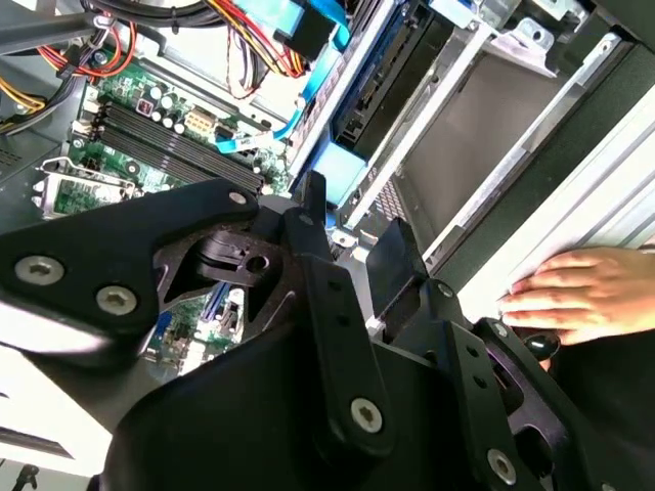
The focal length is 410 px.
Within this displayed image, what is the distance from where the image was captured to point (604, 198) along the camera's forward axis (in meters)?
0.382

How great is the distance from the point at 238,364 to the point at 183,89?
0.291 meters

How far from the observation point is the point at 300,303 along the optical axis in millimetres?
86

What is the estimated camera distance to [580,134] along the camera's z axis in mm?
168

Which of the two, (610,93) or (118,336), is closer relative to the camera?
(118,336)

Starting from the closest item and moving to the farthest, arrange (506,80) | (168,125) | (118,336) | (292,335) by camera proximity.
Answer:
(118,336)
(292,335)
(506,80)
(168,125)

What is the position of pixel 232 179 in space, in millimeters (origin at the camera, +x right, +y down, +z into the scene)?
(-77, -53, 336)

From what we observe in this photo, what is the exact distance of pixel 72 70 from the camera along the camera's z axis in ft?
0.845

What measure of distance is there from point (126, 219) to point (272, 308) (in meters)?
0.041

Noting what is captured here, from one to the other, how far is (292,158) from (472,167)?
0.110 meters

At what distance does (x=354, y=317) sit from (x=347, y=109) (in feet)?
0.415

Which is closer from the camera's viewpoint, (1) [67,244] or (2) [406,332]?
(1) [67,244]

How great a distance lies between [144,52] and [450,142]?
23.4cm

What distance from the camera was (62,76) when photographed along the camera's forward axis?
0.870 feet

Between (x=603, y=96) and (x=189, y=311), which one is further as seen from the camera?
(x=189, y=311)

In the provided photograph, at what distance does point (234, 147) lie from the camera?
0.913 ft

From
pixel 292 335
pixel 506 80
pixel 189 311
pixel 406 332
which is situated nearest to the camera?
pixel 292 335

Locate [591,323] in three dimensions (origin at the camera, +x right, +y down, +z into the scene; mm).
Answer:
(257, 78, 388)

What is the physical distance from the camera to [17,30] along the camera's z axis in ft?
0.654

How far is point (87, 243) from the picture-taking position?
0.071 m

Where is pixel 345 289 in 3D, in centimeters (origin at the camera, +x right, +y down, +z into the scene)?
(0.4, 1.0, 8.9)

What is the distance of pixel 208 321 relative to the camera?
1.417 ft

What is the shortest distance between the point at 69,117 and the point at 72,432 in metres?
0.333
